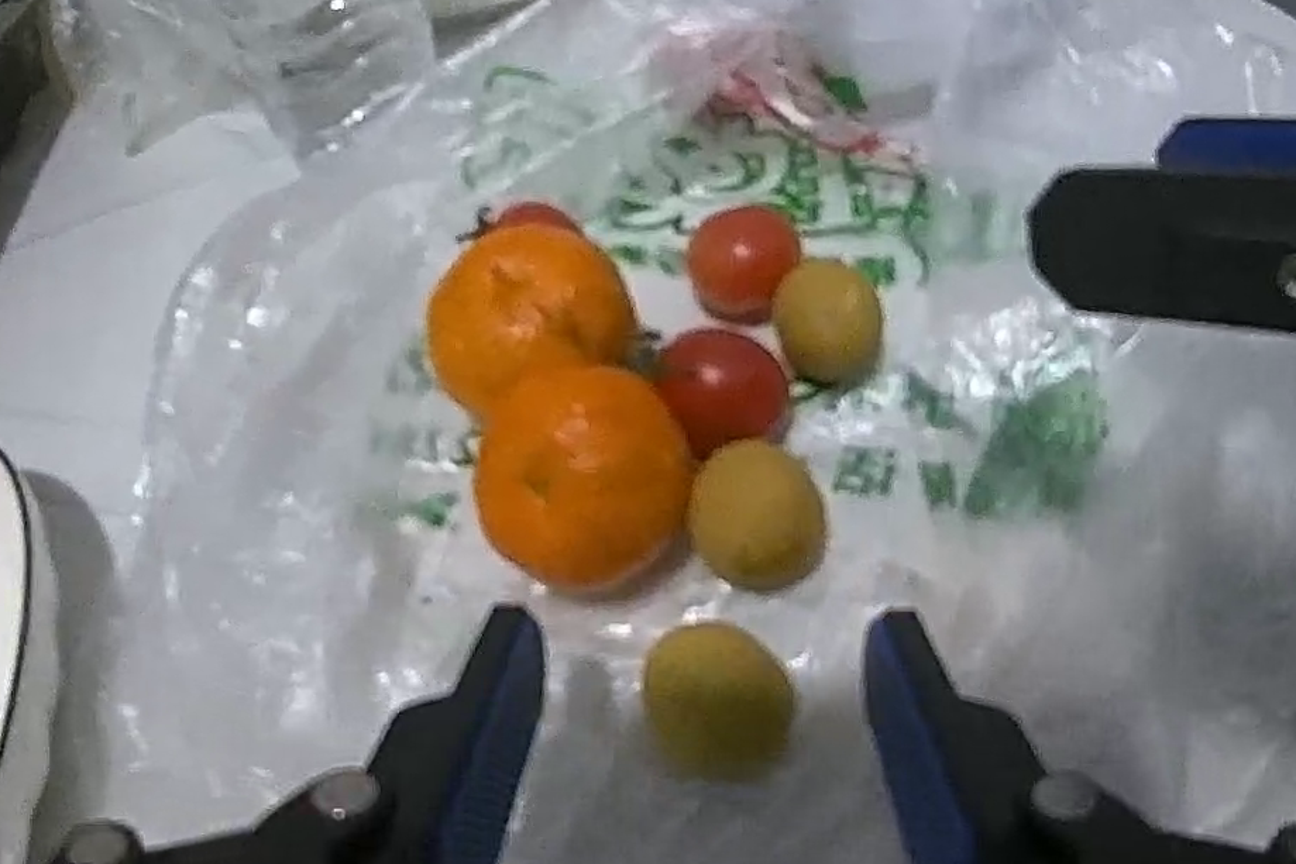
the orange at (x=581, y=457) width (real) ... 3.8 centimeters
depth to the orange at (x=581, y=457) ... 14.3 centimeters
